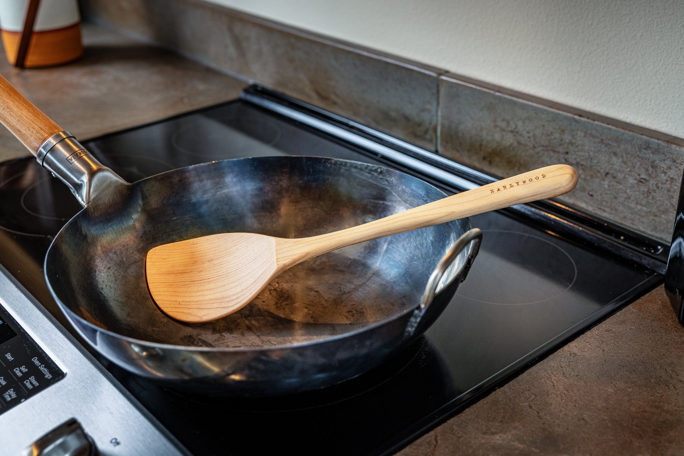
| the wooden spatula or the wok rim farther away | The wooden spatula |
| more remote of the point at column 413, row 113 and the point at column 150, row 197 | The point at column 413, row 113 |
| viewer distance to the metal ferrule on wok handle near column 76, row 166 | 80cm |
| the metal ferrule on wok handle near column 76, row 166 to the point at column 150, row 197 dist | 8cm |
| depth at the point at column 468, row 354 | 74cm |
